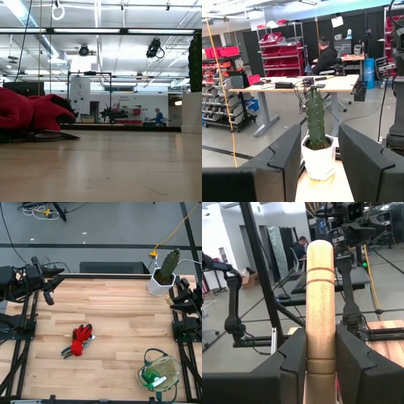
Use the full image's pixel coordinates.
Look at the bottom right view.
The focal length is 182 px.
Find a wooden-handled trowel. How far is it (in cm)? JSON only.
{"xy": [319, 286], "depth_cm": 9.9}
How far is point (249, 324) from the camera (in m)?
3.316
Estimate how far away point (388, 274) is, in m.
4.598
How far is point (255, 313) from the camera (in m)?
3.775
